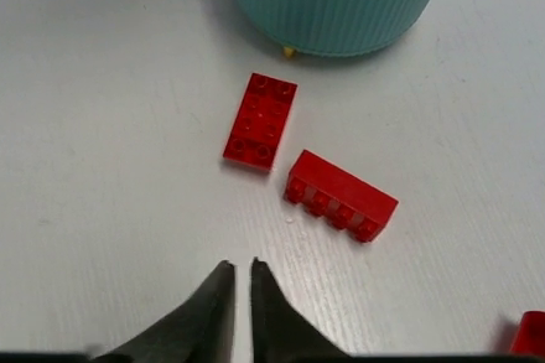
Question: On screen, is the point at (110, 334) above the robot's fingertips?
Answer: no

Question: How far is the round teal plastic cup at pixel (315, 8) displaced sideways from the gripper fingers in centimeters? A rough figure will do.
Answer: right: 3

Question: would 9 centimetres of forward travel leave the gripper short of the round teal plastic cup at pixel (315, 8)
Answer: yes

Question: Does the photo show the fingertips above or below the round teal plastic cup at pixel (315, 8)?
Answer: below

